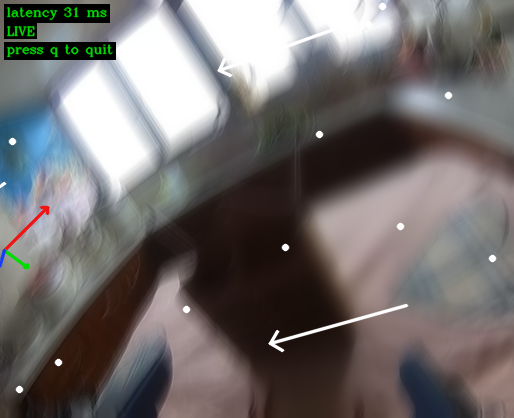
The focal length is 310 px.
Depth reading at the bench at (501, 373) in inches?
Somewhere near 6.2 inches.

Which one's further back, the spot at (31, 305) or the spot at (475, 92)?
It's the spot at (31, 305).

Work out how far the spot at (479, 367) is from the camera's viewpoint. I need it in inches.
I'd say 7.0 inches.

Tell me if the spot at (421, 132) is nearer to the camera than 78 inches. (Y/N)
Y

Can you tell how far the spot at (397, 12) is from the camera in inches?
About 64.5 inches.

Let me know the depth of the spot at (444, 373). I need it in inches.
That's 7.7 inches.

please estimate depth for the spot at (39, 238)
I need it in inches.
63.4 inches or so.

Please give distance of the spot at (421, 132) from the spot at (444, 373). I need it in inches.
Approximately 36.5 inches.

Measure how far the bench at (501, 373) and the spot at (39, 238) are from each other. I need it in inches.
Close to 84.5 inches.

